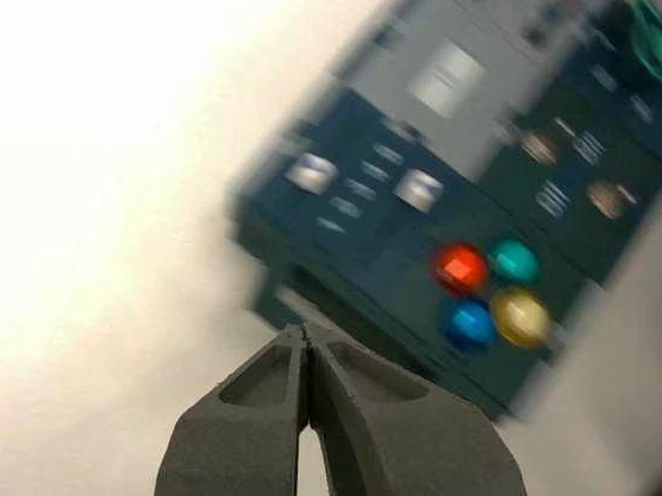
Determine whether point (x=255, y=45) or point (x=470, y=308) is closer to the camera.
That would be point (x=470, y=308).

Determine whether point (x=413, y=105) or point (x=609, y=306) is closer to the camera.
That would be point (x=413, y=105).

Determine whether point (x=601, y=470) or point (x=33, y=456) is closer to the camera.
That would be point (x=33, y=456).

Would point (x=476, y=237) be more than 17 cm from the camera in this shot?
Yes.

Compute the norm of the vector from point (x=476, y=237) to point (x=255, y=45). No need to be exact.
I get 24 cm.

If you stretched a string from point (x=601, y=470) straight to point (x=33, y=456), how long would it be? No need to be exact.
Looks like 41 cm.

